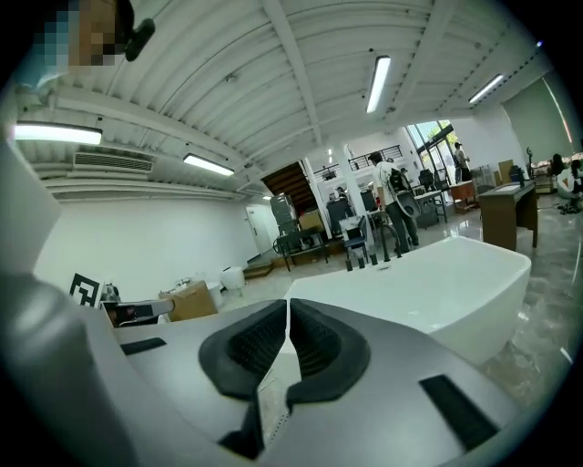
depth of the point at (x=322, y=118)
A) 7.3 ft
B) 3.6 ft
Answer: A
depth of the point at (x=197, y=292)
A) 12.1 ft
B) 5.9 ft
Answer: B
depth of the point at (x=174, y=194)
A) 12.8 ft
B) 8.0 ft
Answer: B
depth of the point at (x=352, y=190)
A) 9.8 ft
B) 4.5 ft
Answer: A
